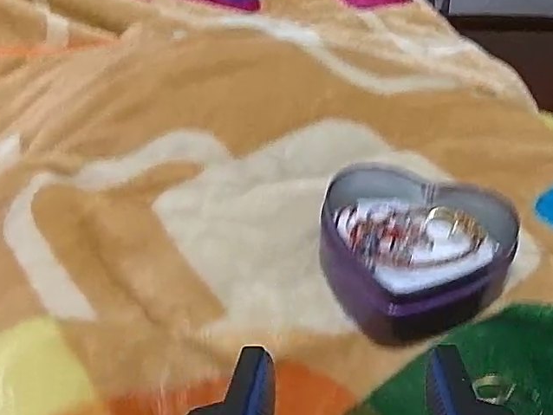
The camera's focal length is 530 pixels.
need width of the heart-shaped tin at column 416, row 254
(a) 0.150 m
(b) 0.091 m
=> b
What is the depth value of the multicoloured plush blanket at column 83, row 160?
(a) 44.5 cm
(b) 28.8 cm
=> b
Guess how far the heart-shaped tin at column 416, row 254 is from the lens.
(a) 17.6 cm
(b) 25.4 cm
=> b
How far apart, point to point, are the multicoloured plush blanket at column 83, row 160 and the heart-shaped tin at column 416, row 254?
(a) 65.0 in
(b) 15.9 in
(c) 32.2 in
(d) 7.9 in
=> d
